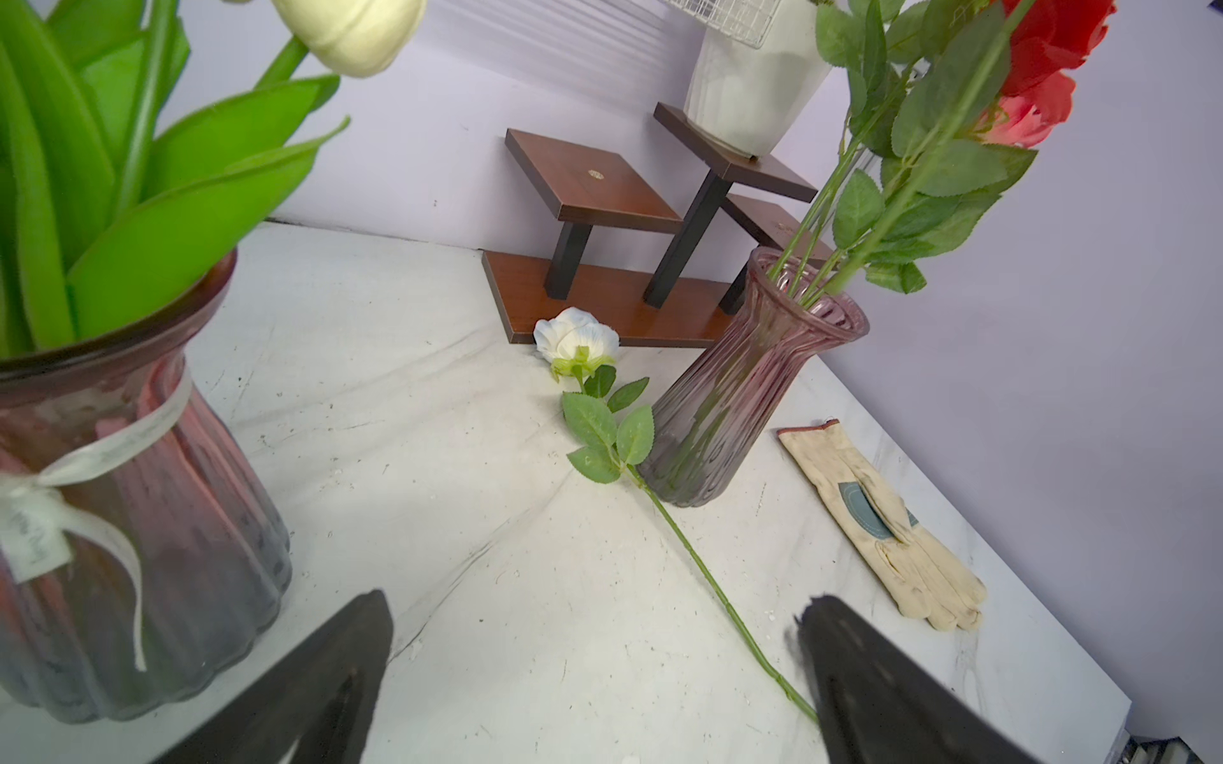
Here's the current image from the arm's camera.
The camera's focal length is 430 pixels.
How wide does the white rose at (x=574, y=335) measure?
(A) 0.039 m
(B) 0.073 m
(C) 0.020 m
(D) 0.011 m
B
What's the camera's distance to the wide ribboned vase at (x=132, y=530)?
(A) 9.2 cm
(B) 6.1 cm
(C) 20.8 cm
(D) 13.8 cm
D
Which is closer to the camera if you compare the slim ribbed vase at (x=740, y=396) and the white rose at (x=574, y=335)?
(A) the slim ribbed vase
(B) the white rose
A
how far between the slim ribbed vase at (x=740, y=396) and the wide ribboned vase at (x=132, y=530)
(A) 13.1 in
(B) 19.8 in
A
